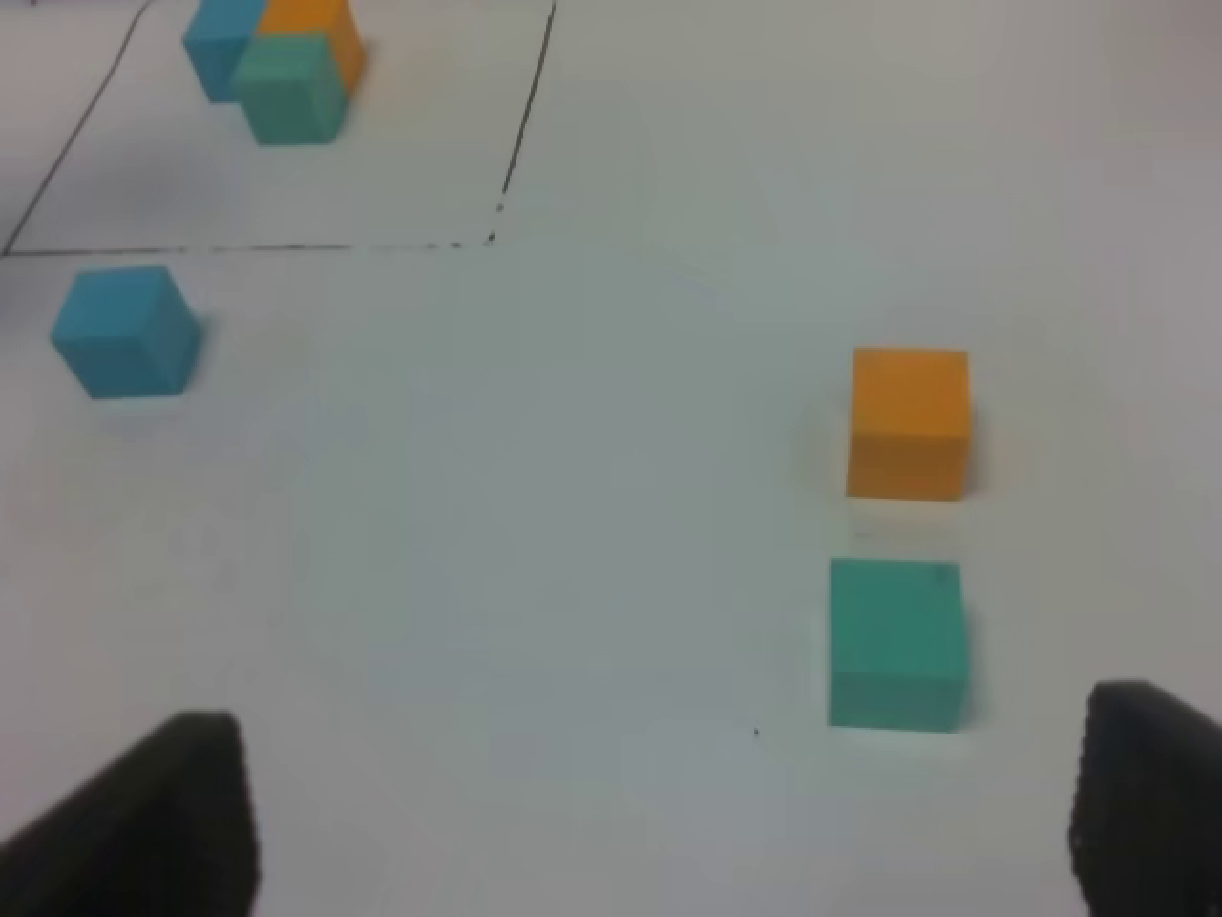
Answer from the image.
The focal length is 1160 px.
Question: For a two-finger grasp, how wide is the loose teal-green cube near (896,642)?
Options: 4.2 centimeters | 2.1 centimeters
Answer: 4.2 centimeters

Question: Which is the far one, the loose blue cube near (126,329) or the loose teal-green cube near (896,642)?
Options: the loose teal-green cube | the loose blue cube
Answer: the loose blue cube

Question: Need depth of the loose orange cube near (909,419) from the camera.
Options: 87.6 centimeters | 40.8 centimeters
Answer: 40.8 centimeters

